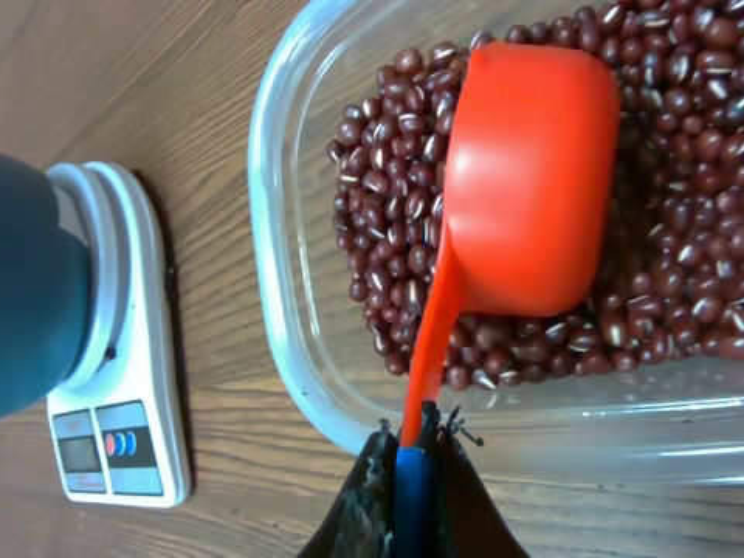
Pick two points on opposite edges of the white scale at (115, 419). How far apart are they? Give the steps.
Physical size ~ 20.9 cm
Edge pixels: (86, 165), (126, 504)
Apparent size = sqrt((126 - 86)**2 + (504 - 165)**2) = 341 px
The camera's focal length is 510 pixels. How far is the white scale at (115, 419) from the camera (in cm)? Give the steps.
Depth = focal length * physical size / apparent size = 510 * 20.9 / 341 = 31.3 cm
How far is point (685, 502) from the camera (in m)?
0.14
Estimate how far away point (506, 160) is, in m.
0.10
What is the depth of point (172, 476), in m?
0.28
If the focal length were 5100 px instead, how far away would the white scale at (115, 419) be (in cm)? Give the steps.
Depth = focal length * physical size / apparent size = 5100 * 20.9 / 341 = 312.6 cm
